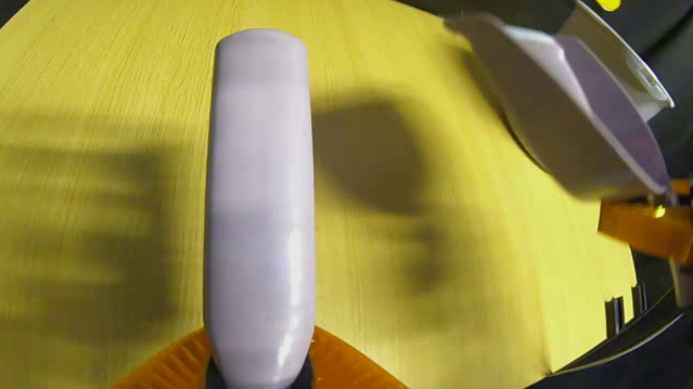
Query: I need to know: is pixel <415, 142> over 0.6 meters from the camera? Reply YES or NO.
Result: NO.
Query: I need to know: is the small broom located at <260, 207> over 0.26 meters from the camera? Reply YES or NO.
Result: NO.
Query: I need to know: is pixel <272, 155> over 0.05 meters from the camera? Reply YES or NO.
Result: YES.
